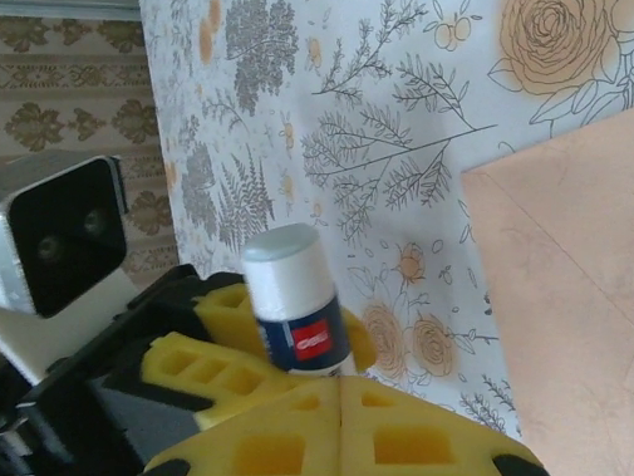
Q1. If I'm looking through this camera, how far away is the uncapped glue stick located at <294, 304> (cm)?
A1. 13.3 centimeters.

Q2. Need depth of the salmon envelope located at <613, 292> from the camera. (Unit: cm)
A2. 14.0 centimeters.

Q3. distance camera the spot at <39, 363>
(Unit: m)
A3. 0.166 meters.

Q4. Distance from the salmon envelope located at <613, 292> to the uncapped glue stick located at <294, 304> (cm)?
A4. 9.3 centimeters.

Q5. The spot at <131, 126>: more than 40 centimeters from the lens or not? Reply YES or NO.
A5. YES.

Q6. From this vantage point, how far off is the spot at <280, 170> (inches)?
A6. 13.5 inches.

